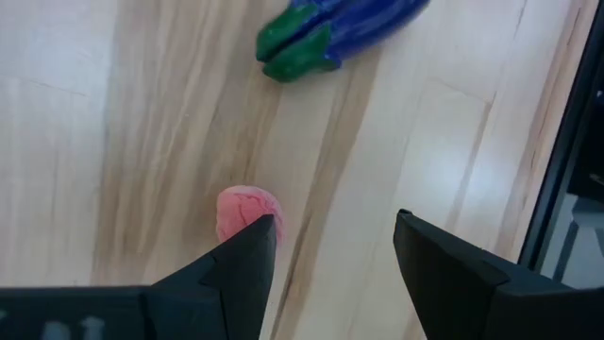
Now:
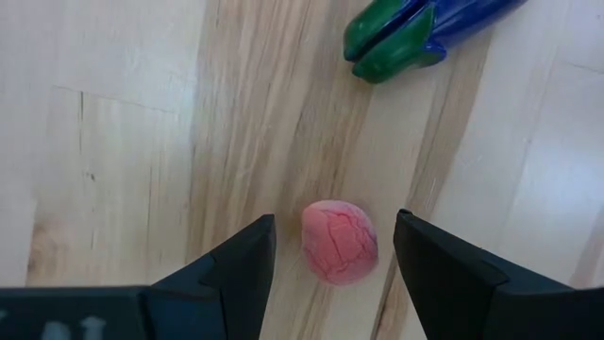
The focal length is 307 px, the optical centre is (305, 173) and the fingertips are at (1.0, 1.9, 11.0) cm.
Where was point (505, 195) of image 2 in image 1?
[389, 185]
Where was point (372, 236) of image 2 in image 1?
[279, 216]
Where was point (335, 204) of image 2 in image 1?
[248, 189]
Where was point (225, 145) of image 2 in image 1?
[140, 131]
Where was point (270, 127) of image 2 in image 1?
[187, 115]
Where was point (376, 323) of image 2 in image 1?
[283, 295]
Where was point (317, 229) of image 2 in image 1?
[230, 210]
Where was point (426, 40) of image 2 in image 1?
[324, 50]
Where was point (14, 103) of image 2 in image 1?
out of view
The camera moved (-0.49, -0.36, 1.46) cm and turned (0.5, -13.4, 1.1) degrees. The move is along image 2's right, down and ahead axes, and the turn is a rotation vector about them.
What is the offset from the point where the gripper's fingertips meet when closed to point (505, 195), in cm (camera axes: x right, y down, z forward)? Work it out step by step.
In image 1: (389, 185)
Lens distortion: small, but the parallax is too slight for a reliable depth
Depth by eye ≈ 12.2 cm
Right of the camera ≈ 8.1 cm
Down from the camera ≈ 0.9 cm
From the fingertips = (right, down, depth) − fingertips = (8.1, 0.9, 12.2) − (1.0, 1.9, 11.0) = (7.1, -1.0, 1.2) cm
Between the fingers? no
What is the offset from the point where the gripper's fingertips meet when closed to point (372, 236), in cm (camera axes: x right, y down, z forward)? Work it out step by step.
In image 1: (279, 216)
Lens distortion: small
With the camera's turn undone = (279, 216) rotated by (-0.5, 13.4, -1.1) degrees = (352, 219)
Parallax in x = 352 − 372 = -20 px
Pixels from centre = 352 − 305 = 47 px
Depth = (focal length × move right − pixels from centre × move ahead) / parallax = (307 × (-0.49) − 47 × 1.46) / (-20) = (-150.43 − 68.62) / (-20) = -219.05 / (-20) = 11.0 cm
Right of the camera = (x − centre x) × depth / focal length = (372 − 305) × 11.0 / 307 = 2.4 cm
Down from the camera = (y − centre y) × depth / focal length = (236 − 173) × 11.0 / 307 = 2.3 cm
From the fingertips = (right, down, depth) − fingertips = (2.4, 2.3, 11.0) − (1.0, 1.9, 11.0) = (1.4, 0.4, 0.0) cm
Between the fingers? yes
